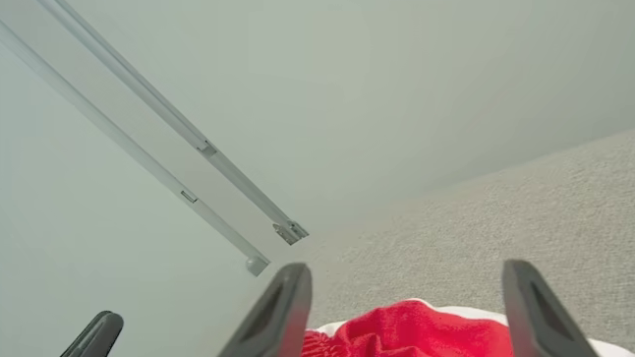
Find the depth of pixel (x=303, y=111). Roughly 0.929 m.
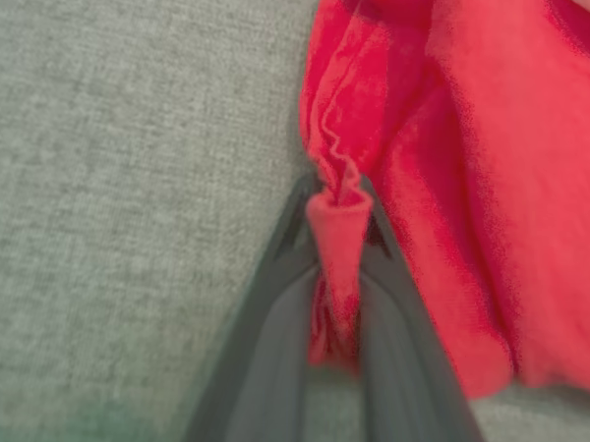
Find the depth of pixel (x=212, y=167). Roughly 0.101 m.
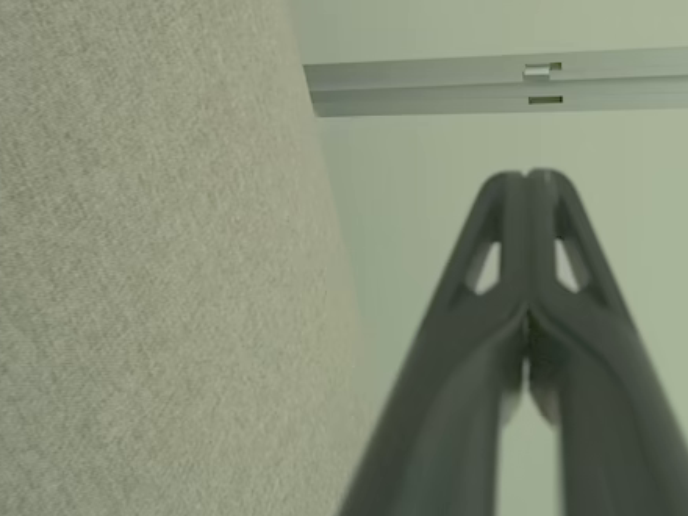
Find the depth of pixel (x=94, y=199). Roughly 0.244 m.
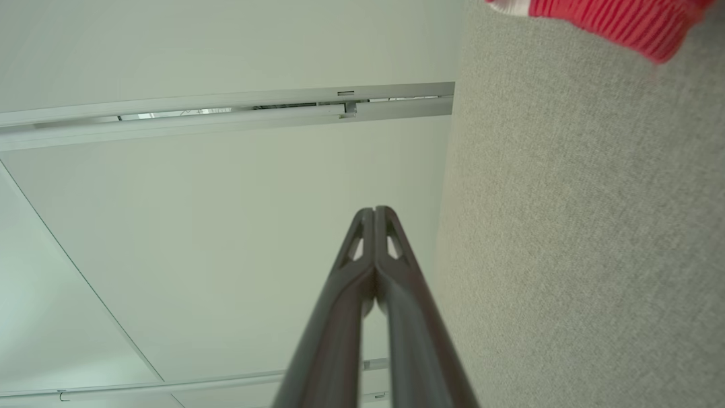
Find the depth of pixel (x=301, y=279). Roughly 0.988 m.
